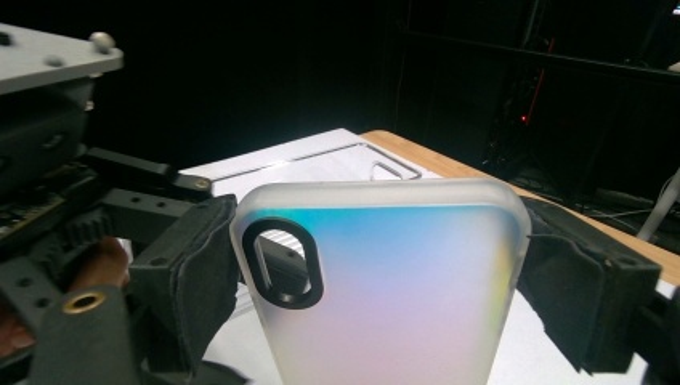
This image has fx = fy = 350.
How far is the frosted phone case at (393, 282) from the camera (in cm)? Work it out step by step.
Physical span ~ 6.5 cm
Edge pixels: (247, 282), (515, 282)
Span in the image = 515 - 247 = 268 px
Depth = focal length * physical span / span in the image = 350 * 6.5 / 268 = 8.5 cm
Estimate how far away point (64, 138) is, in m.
0.14
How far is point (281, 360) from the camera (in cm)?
10.2
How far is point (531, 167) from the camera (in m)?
1.86
